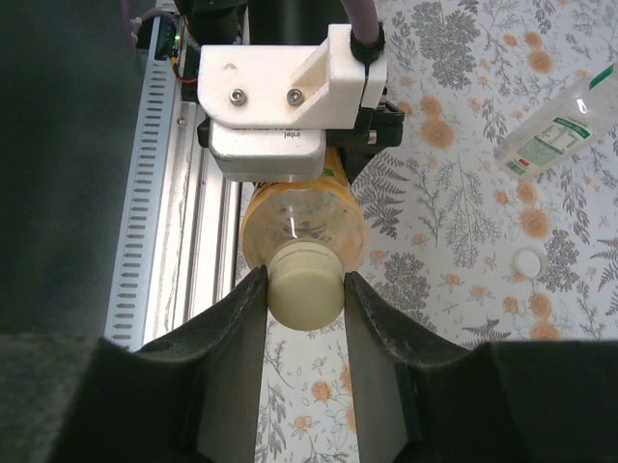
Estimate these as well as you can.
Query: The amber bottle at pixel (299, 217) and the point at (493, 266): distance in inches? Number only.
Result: 15.1
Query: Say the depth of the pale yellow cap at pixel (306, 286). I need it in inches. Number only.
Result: 5.4
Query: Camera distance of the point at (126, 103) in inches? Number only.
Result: 18.7
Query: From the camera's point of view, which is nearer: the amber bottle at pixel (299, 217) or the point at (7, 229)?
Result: amber bottle at pixel (299, 217)
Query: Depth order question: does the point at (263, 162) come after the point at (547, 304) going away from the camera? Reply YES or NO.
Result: NO
